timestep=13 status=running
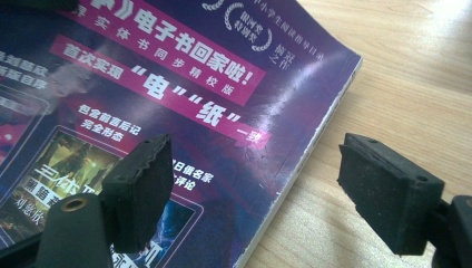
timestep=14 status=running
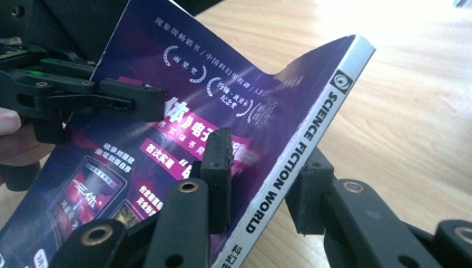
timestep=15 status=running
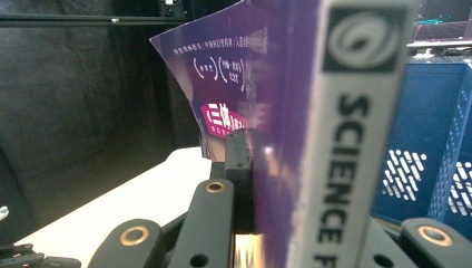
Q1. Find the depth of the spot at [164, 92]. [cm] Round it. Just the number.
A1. 155

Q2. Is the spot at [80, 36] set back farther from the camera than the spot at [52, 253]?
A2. yep

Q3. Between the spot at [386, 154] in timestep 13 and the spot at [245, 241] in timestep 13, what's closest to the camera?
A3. spot at [386, 154] in timestep 13

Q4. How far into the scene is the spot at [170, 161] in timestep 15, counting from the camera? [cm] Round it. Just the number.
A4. 71

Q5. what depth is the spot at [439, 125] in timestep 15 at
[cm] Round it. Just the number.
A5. 34

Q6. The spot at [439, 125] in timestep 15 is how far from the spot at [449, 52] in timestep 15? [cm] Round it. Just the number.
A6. 170

